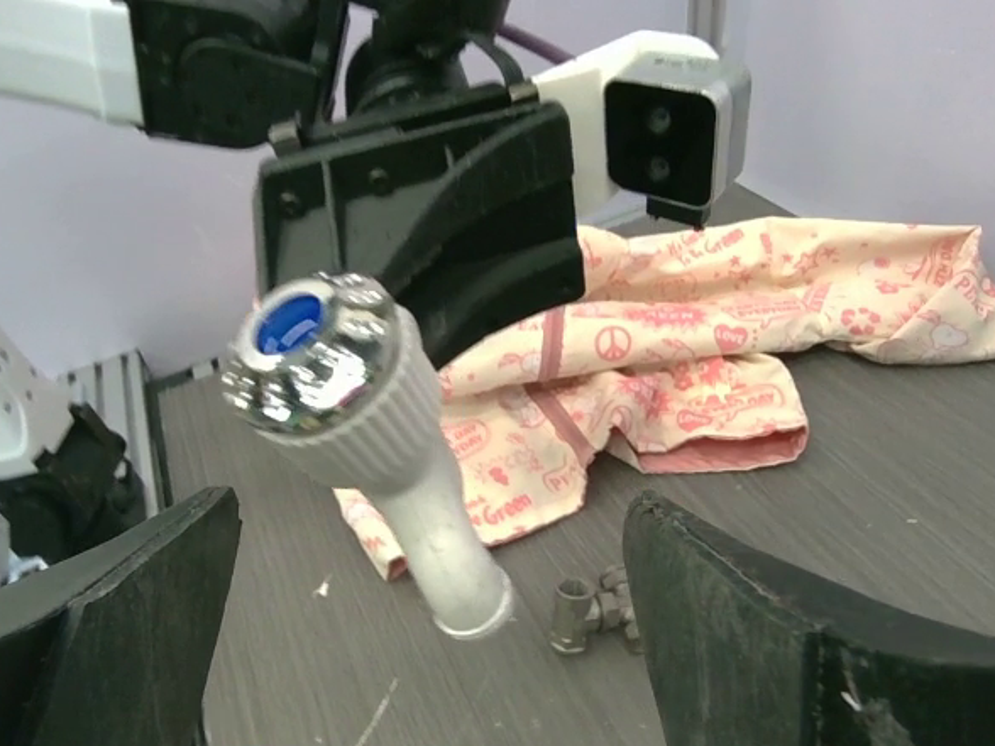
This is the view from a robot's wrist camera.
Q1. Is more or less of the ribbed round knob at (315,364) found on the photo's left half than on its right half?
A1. more

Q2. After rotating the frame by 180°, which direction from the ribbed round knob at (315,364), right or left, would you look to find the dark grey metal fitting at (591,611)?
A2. left

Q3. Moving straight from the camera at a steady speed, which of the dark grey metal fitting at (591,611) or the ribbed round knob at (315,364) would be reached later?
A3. the dark grey metal fitting

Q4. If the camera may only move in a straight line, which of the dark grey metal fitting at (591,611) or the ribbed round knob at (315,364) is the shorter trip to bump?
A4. the ribbed round knob

